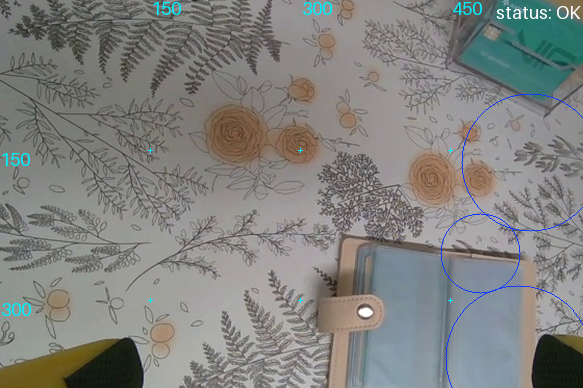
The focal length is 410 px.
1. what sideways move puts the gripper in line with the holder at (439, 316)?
7.5 centimetres right
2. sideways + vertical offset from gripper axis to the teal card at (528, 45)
15.2 centimetres right and 4.9 centimetres up
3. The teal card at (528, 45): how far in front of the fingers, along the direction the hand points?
About 26.7 centimetres
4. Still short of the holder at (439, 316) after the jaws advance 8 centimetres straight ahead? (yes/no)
Yes
